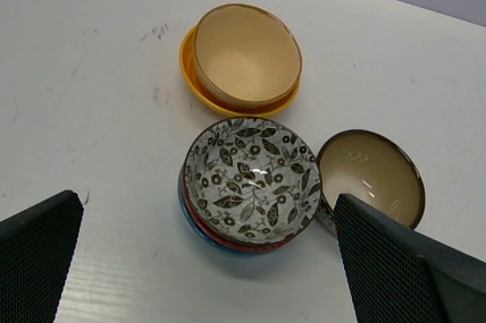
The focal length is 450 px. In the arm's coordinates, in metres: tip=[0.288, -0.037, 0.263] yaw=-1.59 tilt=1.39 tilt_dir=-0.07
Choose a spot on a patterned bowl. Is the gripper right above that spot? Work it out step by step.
Patterned bowl: pixel (251, 171)
Where the gripper would land: (138, 315)
Offset right in the picture ≈ 0.089 m
Offset up in the picture ≈ 0.127 m
Picture right, in the arm's axes = (cos(yaw), sin(yaw)) = (cos(-1.59), sin(-1.59)) = (-0.019, -1.000)
Picture up, in the arm's axes = (-sin(yaw), cos(yaw)) = (1.000, -0.019)
Move = offset right × picture right + offset up × picture up = 0.089 × (-0.019, -1.000) + 0.127 × (1.000, -0.019) = (0.125, -0.091) m
Goal = tip + move = (0.288, -0.037) + (0.125, -0.091) = (0.413, -0.128) m
Distance to move = √(0.125² + (-0.091)²) = 0.155 m
Lined up (within 0.02 m)? 0.155 ≥ 0.02, so no
